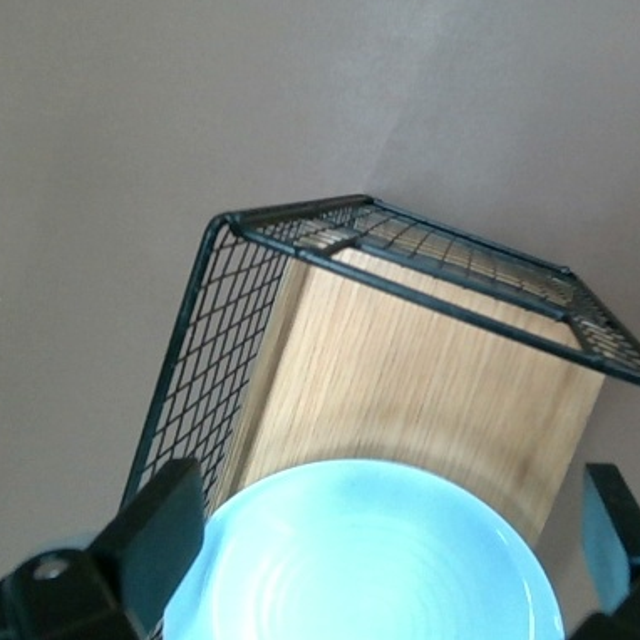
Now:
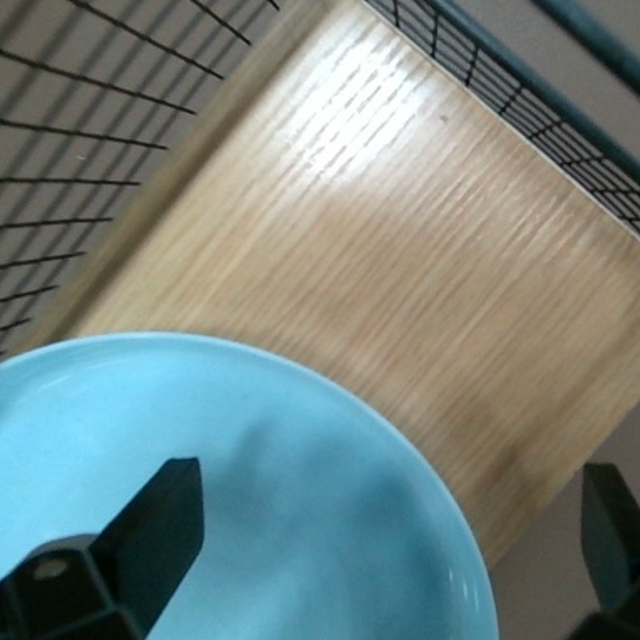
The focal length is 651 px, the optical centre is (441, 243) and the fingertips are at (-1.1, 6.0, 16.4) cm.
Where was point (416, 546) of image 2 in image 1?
[486, 540]
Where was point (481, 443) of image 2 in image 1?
[504, 462]
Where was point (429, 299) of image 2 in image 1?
[440, 389]
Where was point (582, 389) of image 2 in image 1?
[553, 413]
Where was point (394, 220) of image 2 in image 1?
[401, 353]
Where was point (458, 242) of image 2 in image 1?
[443, 352]
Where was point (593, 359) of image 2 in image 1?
[553, 393]
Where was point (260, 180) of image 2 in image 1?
[315, 357]
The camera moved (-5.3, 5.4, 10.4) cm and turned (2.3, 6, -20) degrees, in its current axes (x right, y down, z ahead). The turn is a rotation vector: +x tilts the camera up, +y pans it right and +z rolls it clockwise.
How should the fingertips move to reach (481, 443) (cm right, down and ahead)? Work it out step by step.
In image 1: (504, 462)
Lens distortion: small
Without the rotation = (504, 462) rotated by (-2.3, -6, 20) degrees = (353, 488)
Disparity in x = 353 - 481 = -128 px
Pixels from centre = 353 - 441 = -88 px
Depth = (focal length × move right - pixels from centre × move ahead) / disparity = (651 × (-5.3) - (-88) × 10.4) / (-128) = (-3450.3 - (-915.2)) / (-128) = -2535.1 / (-128) = 19.8 cm
Right of the camera = (x - centre x) × depth / focal length = (481 - 441) × 19.8 / 651 = 1.2 cm
Down from the camera = (y - centre y) × depth / focal length = (443 - 243) × 19.8 / 651 = 6.1 cm
From the fingertips = (right, down, depth) - fingertips = (1.2, 6.1, 19.8) - (-1.1, 6.0, 16.4) = (2.3, 0.1, 3.4) cm
Between the fingers? no
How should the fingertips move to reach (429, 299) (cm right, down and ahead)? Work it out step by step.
In image 1: (440, 389)
Lens distortion: small
Without the rotation = (440, 389) rotated by (-2.3, -6, 20) degrees = (317, 396)
Disparity in x = 317 - 429 = -112 px
Pixels from centre = 317 - 441 = -124 px
Depth = (focal length × move right - pixels from centre × move ahead) / disparity = (651 × (-5.3) - (-124) × 10.4) / (-112) = (-3450.3 - (-1289.6)) / (-112) = -2160.7 / (-112) = 19.3 cm
Right of the camera = (x - centre x) × depth / focal length = (429 - 441) × 19.3 / 651 = -0.4 cm
Down from the camera = (y - centre y) × depth / focal length = (299 - 243) × 19.3 / 651 = 1.7 cm
From the fingertips = (right, down, depth) - fingertips = (-0.4, 1.7, 19.3) - (-1.1, 6.0, 16.4) = (0.7, -4.3, 2.9) cm
Between the fingers? no
